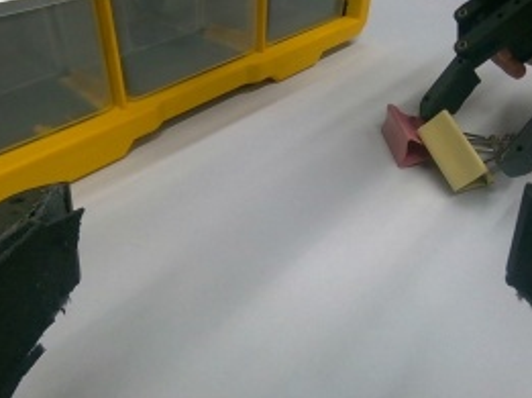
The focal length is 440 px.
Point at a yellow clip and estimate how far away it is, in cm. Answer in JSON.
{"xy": [467, 174], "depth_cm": 23.0}
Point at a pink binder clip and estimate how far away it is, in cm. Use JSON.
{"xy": [400, 123], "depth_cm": 26.3}
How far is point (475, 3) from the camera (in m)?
0.254
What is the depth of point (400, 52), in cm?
40.3
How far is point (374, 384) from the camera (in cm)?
15.8
